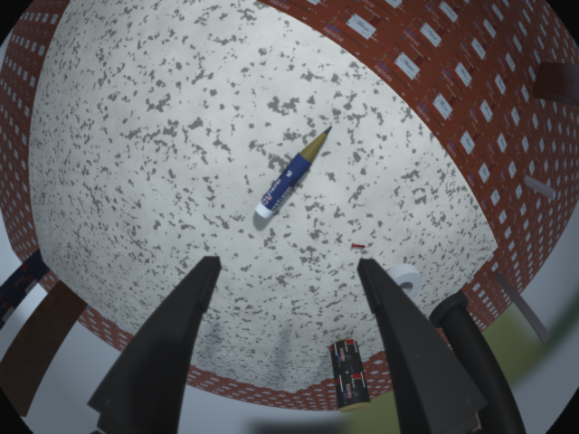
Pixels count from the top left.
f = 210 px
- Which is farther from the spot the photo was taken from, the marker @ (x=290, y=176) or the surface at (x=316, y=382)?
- The surface at (x=316, y=382).
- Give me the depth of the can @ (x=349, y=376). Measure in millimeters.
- About 254 millimeters.
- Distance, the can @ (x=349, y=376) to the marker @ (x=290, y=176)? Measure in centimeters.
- About 31.2 centimeters.
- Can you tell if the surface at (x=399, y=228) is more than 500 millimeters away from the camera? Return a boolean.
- False
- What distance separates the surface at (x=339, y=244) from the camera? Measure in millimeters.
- About 230 millimeters.
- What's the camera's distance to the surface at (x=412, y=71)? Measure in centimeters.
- About 77.6 centimeters.
